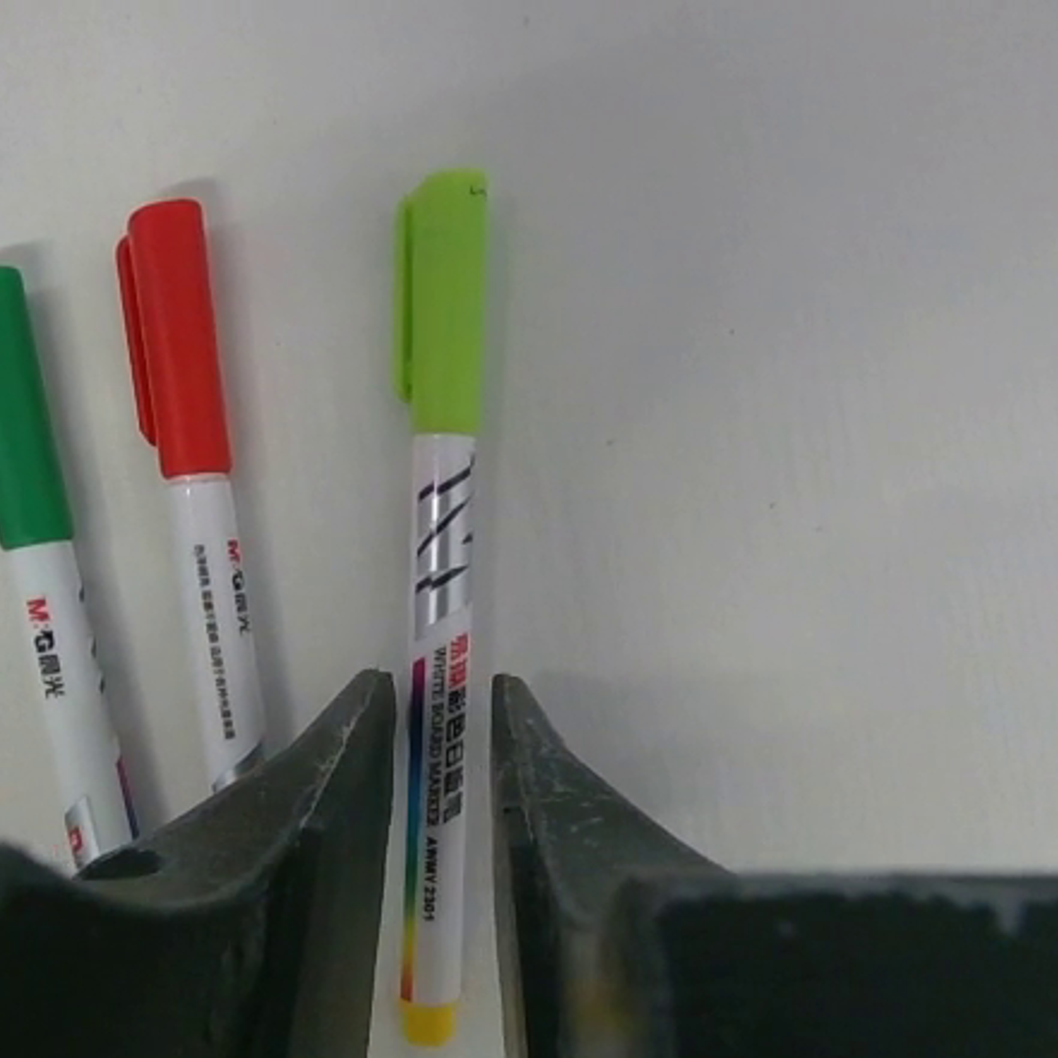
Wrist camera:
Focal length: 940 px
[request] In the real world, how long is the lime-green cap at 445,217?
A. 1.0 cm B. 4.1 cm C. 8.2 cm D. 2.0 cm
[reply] B
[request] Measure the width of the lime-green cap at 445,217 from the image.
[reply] 1.4 cm.
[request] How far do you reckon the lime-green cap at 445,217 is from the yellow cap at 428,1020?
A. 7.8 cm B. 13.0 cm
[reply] B
